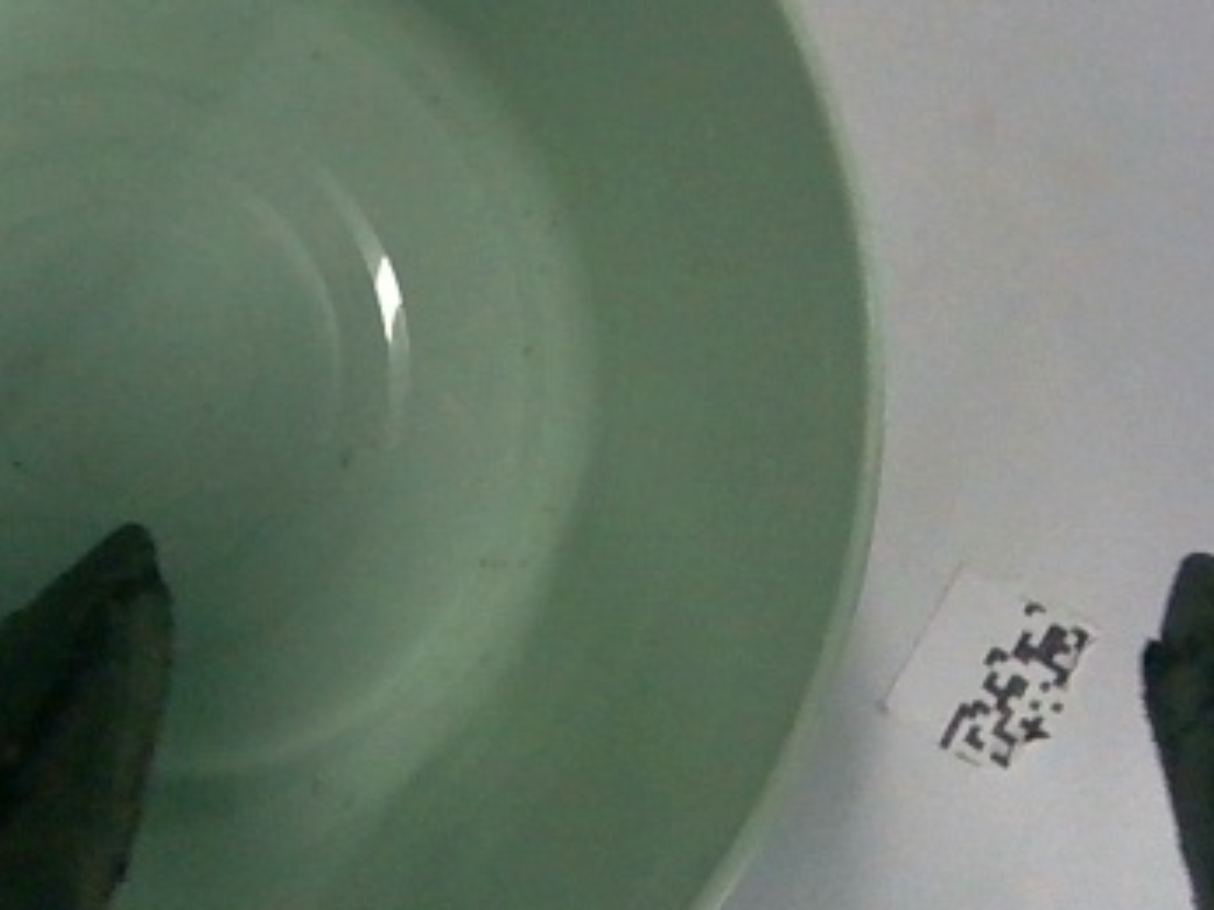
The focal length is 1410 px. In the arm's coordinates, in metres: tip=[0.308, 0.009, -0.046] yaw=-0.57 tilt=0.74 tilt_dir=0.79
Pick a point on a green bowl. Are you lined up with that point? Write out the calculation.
Green bowl: at (61, 40)
Going straight down, the gripper lands at: (577, 567)
Error right in the picture: about -0.050 m
Error up in the picture: about 0.049 m
Picture right, in the arm's axes = (cos(yaw), sin(yaw)) = (cos(-0.57), sin(-0.57)) = (0.842, -0.540)
Picture up, in the arm's axes = (-sin(yaw), cos(yaw)) = (0.540, 0.842)
Move = error right * picture right + error up * picture up = -0.050 * (0.842, -0.540) + 0.049 * (0.540, 0.842) = (-0.016, 0.068) m
New position = tip + move = (0.308, 0.009) + (-0.016, 0.068) = (0.292, 0.077) m
Distance to move = sqrt((-0.016)^2 + 0.068^2) = 0.070 m
Lined up (within 0.02 m)? 0.070 >= 0.02, so no
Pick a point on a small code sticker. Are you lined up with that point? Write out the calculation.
Small code sticker: at (984, 680)
Going straight down, the gripper lands at: (577, 567)
Error right in the picture: about 0.046 m
Error up in the picture: about -0.011 m
Picture right, in the arm's axes = (cos(yaw), sin(yaw)) = (cos(-0.57), sin(-0.57)) = (0.842, -0.540)
Picture up, in the arm's axes = (-sin(yaw), cos(yaw)) = (0.540, 0.842)
Move = error right * picture right + error up * picture up = 0.046 * (0.842, -0.540) + (-0.011) * (0.540, 0.842) = (0.033, -0.034) m
New position = tip + move = (0.308, 0.009) + (0.033, -0.034) = (0.341, -0.025) m
Distance to move = sqrt(0.033^2 + (-0.034)^2) = 0.047 m
Lined up (within 0.02 m)? 0.047 >= 0.02, so no
